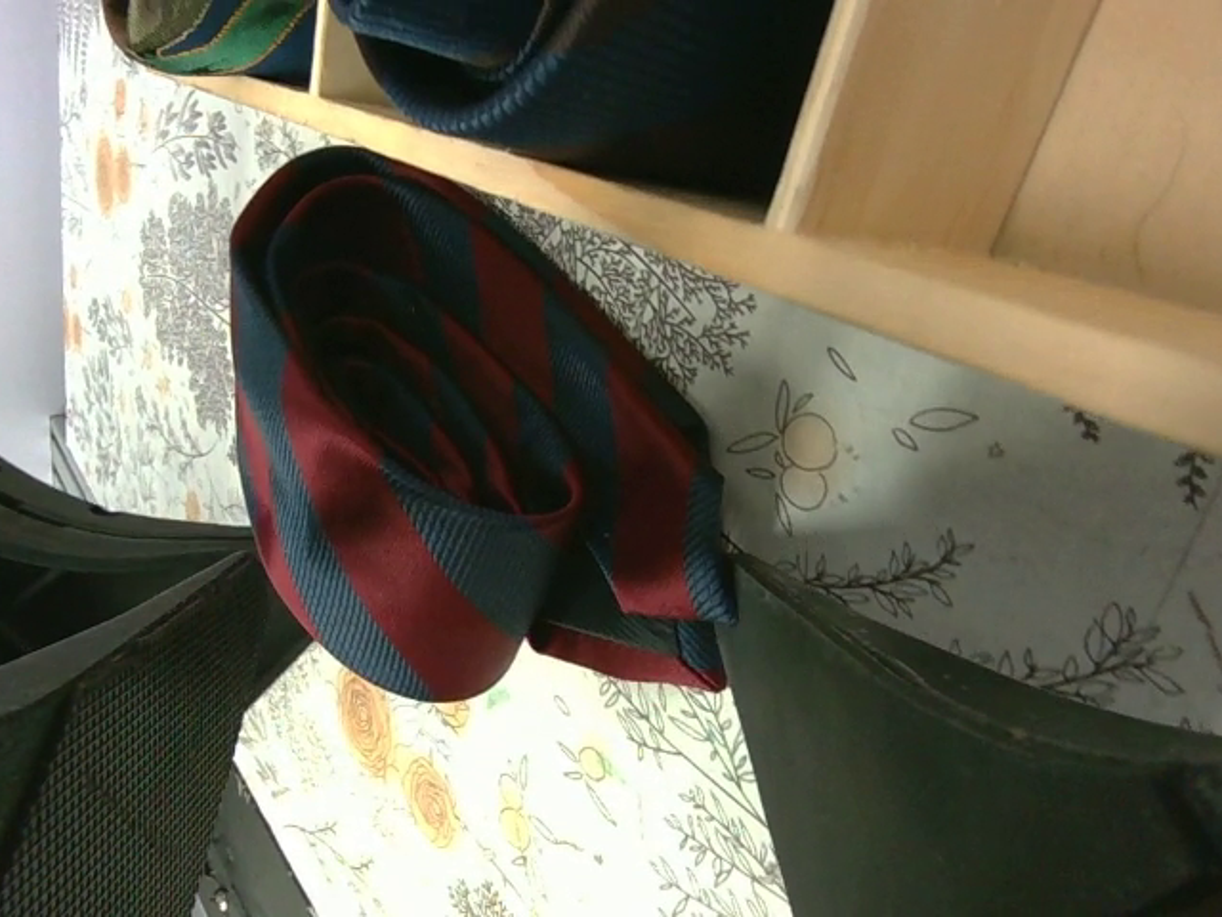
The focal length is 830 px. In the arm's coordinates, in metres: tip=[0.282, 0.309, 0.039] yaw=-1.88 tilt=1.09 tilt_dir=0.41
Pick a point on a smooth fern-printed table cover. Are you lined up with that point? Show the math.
Smooth fern-printed table cover: at (1054, 543)
Going straight down, the gripper lands at: (494, 569)
Offset right in the picture: about 0.076 m
Offset up in the picture: about 0.014 m
Picture right, in the arm's axes = (cos(yaw), sin(yaw)) = (cos(-1.88), sin(-1.88)) = (-0.304, -0.953)
Picture up, in the arm's axes = (-sin(yaw), cos(yaw)) = (0.953, -0.304)
Move = offset right * picture right + offset up * picture up = 0.076 * (-0.304, -0.953) + 0.014 * (0.953, -0.304) = (-0.010, -0.077) m
New position = tip + move = (0.282, 0.309) + (-0.010, -0.077) = (0.272, 0.232) m
Length of the move = sqrt((-0.010)^2 + (-0.077)^2) = 0.078 m
Lined up (within 0.02 m)? 0.078 >= 0.02, so no
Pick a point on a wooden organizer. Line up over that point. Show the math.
Wooden organizer: at (1033, 214)
Going straight down, the gripper lands at: (494, 569)
Offset right in the picture: about 0.072 m
Offset up in the picture: about 0.057 m
Picture right, in the arm's axes = (cos(yaw), sin(yaw)) = (cos(-1.88), sin(-1.88)) = (-0.304, -0.953)
Picture up, in the arm's axes = (-sin(yaw), cos(yaw)) = (0.953, -0.304)
Move = offset right * picture right + offset up * picture up = 0.072 * (-0.304, -0.953) + 0.057 * (0.953, -0.304) = (0.032, -0.086) m
New position = tip + move = (0.282, 0.309) + (0.032, -0.086) = (0.314, 0.223) m
Length of the move = sqrt(0.032^2 + (-0.086)^2) = 0.092 m
Lined up before moving (within 0.02 m)? 0.092 >= 0.02, so no
